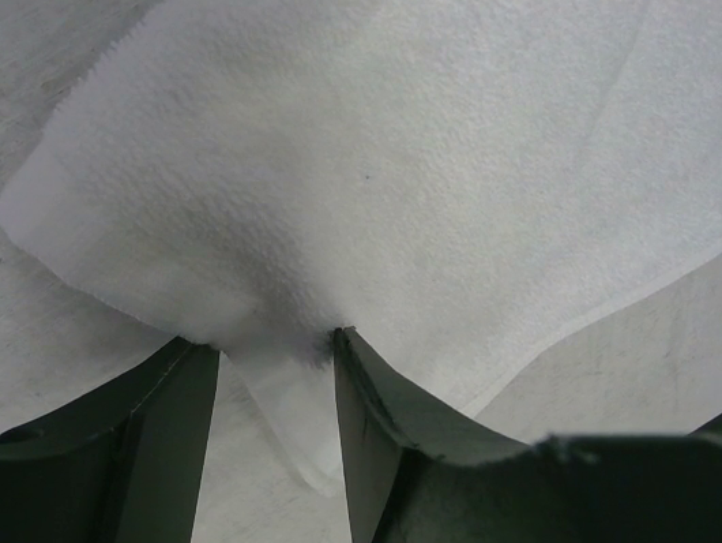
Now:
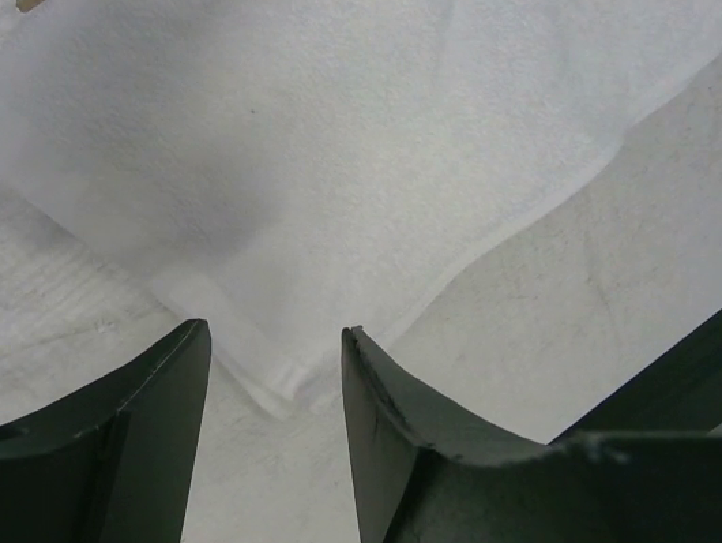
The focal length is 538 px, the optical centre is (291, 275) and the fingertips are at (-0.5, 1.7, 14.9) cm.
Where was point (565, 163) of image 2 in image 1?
[688, 242]
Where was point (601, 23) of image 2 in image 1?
out of view
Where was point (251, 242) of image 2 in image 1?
[337, 320]
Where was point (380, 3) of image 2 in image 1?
[545, 54]
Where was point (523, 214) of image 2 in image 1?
[629, 292]
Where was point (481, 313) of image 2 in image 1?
[556, 389]
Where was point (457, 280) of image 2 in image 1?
[541, 358]
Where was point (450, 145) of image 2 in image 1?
[575, 219]
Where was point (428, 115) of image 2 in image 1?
[563, 187]
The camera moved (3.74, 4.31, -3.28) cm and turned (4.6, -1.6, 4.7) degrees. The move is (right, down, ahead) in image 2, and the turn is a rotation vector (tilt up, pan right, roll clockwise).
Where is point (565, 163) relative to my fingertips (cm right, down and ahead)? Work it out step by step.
Match in image 1: (688, 242)
Lens distortion: small
Without the rotation = (688, 242) rotated by (-4.6, 1.6, -4.7) degrees = (708, 251)
Shift in x = 708 - 565 = 143 px
Pixels from centre = 708 - 291 = 417 px
Depth = (focal length × move right - pixels from centre × move ahead) / shift = (538 × 3.74 - 417 × (-3.28)) / 143 = (2012.12 - (-1367.76)) / 143 = 3379.88 / 143 = 23.6 cm
Right of the camera ≈ 12.2 cm
Down from the camera ≈ -4.9 cm
From the fingertips = (right, down, depth) - fingertips = (12.2, -4.9, 23.6) - (-0.5, 1.7, 14.9) = (12.7, -6.6, 8.7) cm
Between the fingers? no
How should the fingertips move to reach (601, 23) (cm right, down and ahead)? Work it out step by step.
Match in image 1: out of view, so can't triangulate
Estimated depth ≈ 21.1 cm
Right of the camera ≈ 12.4 cm
Down from the camera ≈ -10.0 cm
From the fingertips = (right, down, depth) - fingertips = (12.4, -10.0, 21.1) - (-0.5, 1.7, 14.9) = (12.9, -11.7, 6.2) cm
Between the fingers? no
